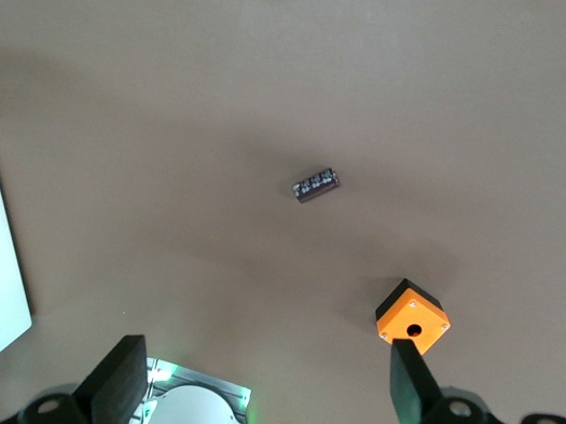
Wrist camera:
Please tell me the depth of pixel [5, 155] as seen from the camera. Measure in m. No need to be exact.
0.66 metres
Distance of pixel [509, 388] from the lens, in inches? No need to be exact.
27 inches
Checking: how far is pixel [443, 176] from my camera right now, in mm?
587 millimetres
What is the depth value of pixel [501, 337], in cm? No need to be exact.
66 centimetres
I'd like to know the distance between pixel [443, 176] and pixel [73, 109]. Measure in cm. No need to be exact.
55 centimetres
